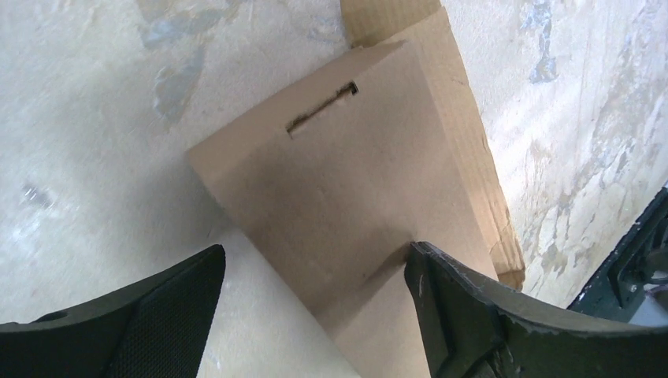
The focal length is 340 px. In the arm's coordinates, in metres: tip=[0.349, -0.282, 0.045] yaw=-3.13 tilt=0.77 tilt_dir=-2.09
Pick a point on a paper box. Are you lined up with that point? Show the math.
Paper box: pixel (363, 181)
Spot straight below the gripper: (321, 247)
Error right in the picture ~ 0.009 m
Error up in the picture ~ 0.032 m
Picture right, in the arm's axes = (cos(yaw), sin(yaw)) = (cos(-3.13), sin(-3.13)) = (-1.000, -0.012)
Picture up, in the arm's axes = (-sin(yaw), cos(yaw)) = (0.012, -1.000)
Move = error right * picture right + error up * picture up = 0.009 * (-1.000, -0.012) + 0.032 * (0.012, -1.000) = (-0.009, -0.032) m
Target = tip + move = (0.349, -0.282) + (-0.009, -0.032) = (0.340, -0.314) m
Distance to move = sqrt((-0.009)**2 + (-0.032)**2) = 0.033 m
Lined up (within 0.02 m)? 0.033 >= 0.02, so no
